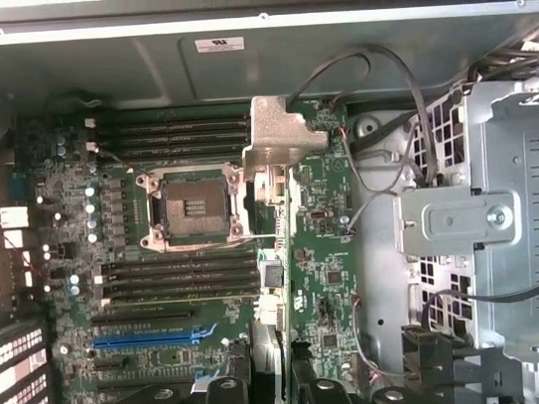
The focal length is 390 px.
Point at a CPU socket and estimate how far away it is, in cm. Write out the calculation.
Pixel: (196, 212)
Endpoints: (147, 211), (243, 205)
Apparent size = √((243 − 147)² + (211 − 205)²) = 96 px
Real size ≈ 8.6 cm
Depth = focal length × real size / apparent size = 390 × 8.6 / 96 = 34.9 cm
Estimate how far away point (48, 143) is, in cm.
35.0
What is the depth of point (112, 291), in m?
0.346
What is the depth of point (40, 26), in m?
0.202
